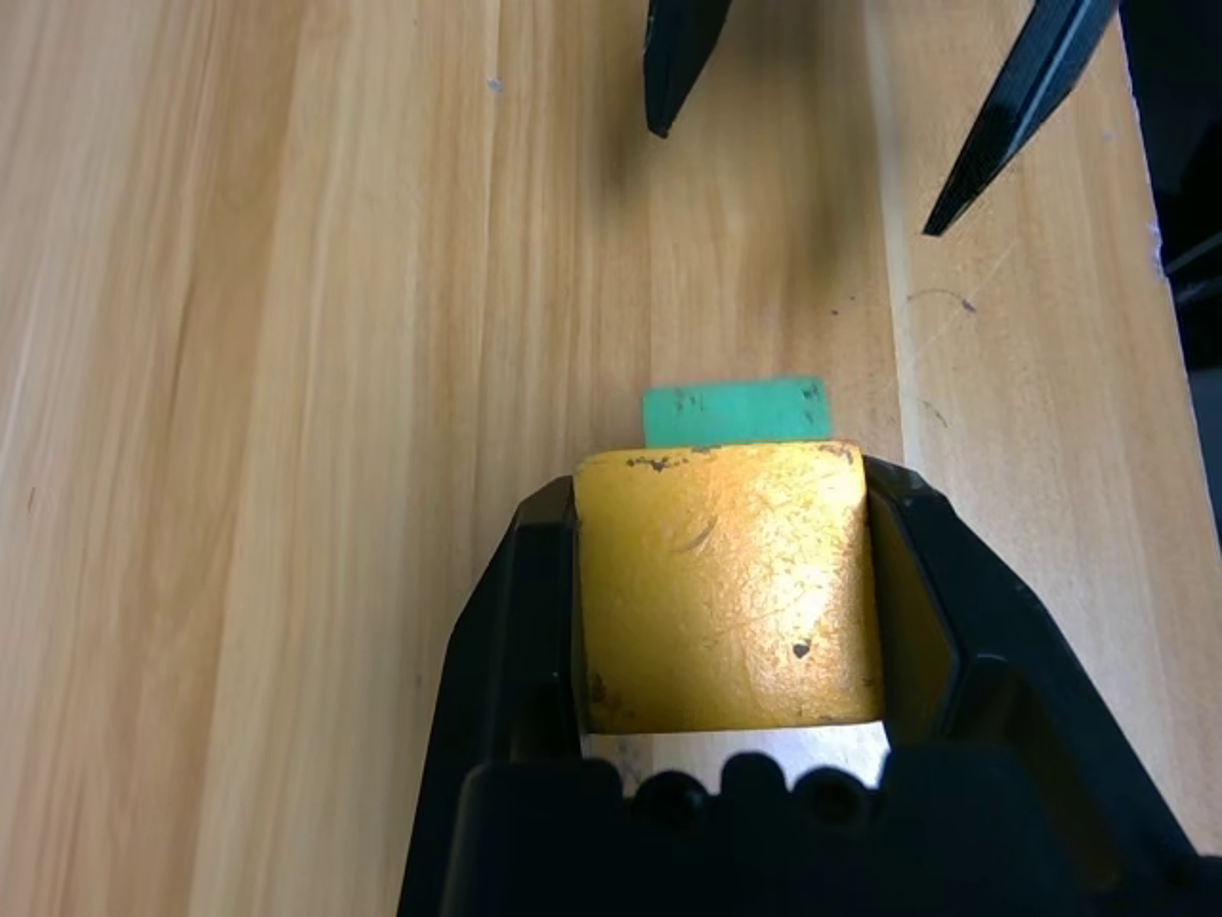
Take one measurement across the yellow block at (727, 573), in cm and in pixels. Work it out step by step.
Physical size: about 4.1 cm
Endpoints: (720, 447), (736, 728)
Size in pixels = sqrt((736 - 720)^2 + (728 - 447)^2) = 281 px
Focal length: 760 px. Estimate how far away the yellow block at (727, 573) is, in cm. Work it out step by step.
Distance = focal length * physical size / size in pixels = 760 * 4.1 / 281 = 11.1 cm
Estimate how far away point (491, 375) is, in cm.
25.6
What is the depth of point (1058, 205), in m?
0.256
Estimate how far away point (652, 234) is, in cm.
26.5
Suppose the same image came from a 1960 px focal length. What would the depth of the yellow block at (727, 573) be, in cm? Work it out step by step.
Distance = focal length * physical size / size in pixels = 1960 * 4.1 / 281 = 28.6 cm
